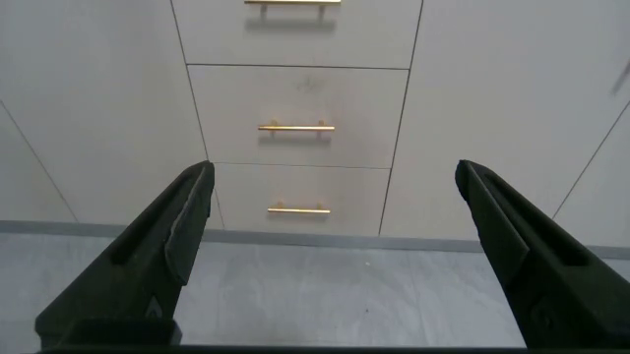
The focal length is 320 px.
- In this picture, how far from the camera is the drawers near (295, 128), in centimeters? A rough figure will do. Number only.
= 64
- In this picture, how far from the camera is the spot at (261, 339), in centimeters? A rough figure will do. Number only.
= 77
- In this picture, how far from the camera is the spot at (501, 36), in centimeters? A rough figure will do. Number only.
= 53
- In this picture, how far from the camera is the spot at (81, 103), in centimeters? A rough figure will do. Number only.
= 65
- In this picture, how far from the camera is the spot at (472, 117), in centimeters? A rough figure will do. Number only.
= 62
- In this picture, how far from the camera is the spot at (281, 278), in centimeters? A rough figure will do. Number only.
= 86
